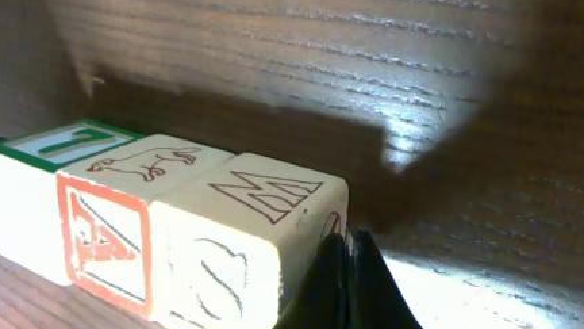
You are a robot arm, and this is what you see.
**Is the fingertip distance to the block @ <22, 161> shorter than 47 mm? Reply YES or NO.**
NO.

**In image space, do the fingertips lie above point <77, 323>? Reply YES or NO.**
YES.

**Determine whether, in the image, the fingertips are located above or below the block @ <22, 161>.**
Below.

